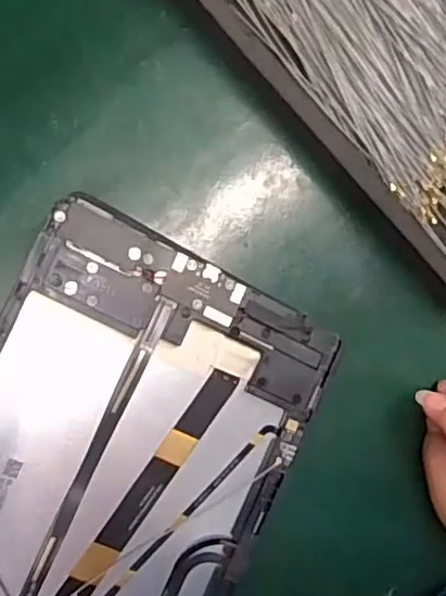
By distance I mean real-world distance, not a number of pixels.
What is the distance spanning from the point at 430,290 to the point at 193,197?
13.6 centimetres

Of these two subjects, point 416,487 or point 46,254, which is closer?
point 46,254

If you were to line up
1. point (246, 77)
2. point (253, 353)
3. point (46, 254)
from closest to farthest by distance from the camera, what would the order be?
point (46, 254) < point (253, 353) < point (246, 77)

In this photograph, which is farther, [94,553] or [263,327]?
[263,327]

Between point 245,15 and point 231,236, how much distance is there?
4.12 inches

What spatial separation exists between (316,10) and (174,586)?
11.20 inches

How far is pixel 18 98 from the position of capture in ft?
1.04

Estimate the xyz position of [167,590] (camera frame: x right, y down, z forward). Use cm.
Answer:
(-2.6, 13.6, 28.8)

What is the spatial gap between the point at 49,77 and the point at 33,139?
0.103ft

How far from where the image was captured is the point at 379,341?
349 mm

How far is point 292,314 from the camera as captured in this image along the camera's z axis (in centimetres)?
31.2

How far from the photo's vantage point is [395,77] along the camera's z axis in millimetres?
333

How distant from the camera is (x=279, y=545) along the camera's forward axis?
13.13 inches

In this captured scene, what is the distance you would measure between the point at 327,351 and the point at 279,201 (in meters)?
0.08

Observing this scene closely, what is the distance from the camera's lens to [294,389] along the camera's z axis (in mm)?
309

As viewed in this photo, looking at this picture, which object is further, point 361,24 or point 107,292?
point 361,24

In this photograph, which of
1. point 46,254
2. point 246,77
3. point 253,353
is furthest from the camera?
point 246,77

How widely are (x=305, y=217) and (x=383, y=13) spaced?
0.10 metres

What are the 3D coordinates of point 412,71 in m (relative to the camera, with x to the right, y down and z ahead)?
(0.093, -0.111, 0.335)

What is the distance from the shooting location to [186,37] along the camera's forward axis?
33.2 cm

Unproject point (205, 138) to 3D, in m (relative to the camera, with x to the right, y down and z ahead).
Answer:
(-0.009, -0.081, 0.336)

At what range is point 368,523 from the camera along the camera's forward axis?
0.35 meters

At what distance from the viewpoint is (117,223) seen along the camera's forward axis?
28.7cm
